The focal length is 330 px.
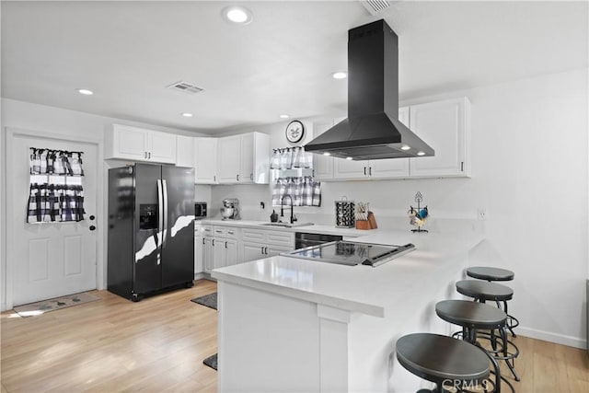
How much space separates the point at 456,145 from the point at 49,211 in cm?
472

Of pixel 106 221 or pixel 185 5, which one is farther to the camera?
pixel 106 221

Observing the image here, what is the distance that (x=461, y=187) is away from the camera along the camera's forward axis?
3.45 m

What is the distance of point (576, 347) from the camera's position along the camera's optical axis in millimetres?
2883

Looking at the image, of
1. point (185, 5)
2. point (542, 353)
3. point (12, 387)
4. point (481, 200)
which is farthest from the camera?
point (481, 200)

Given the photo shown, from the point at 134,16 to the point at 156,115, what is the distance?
102 inches

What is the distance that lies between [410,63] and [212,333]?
120 inches

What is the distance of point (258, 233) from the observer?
436 centimetres

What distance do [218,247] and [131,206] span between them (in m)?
1.35

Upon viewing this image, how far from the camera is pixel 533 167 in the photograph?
309 centimetres

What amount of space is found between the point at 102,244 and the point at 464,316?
177 inches

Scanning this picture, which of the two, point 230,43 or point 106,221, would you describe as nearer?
point 230,43

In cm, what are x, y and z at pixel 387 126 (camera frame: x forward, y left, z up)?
(209, -60, 45)

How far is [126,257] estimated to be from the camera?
164 inches

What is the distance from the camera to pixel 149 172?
4188mm

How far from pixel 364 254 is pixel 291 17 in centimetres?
157

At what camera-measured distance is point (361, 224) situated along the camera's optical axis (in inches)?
149

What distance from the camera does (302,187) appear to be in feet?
15.2

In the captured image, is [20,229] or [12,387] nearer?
[12,387]

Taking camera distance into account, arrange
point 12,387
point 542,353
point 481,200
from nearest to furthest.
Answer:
point 12,387 < point 542,353 < point 481,200

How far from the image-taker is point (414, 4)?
1.93m

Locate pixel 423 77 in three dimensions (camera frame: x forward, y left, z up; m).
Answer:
(3.10, -1.23, 1.13)

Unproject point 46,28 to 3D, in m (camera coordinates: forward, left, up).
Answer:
(2.17, 1.65, 1.12)
